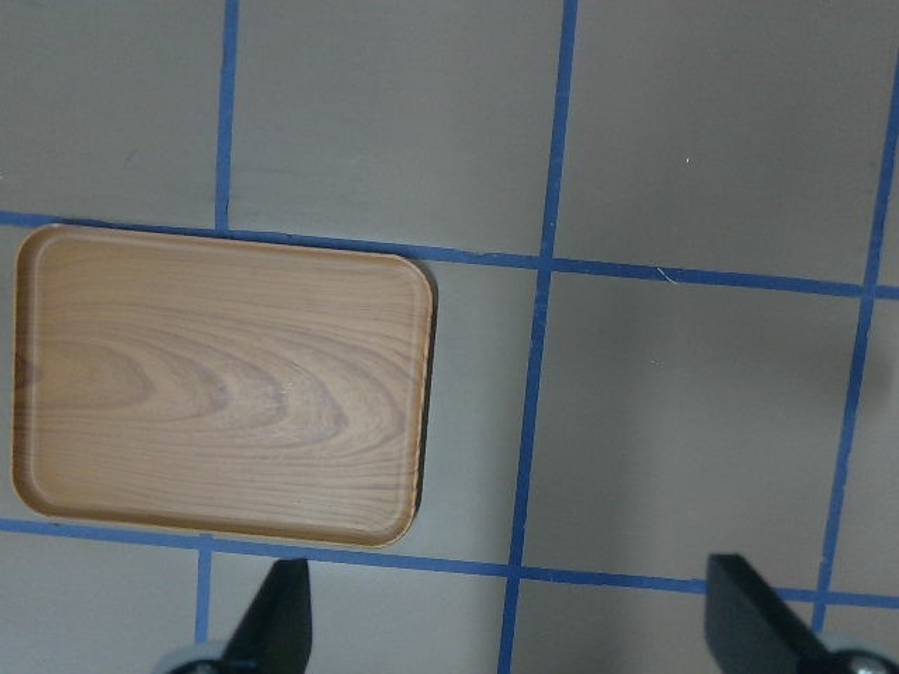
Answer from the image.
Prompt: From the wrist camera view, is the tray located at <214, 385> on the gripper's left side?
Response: Yes

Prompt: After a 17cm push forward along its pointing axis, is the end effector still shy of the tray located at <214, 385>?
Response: Yes

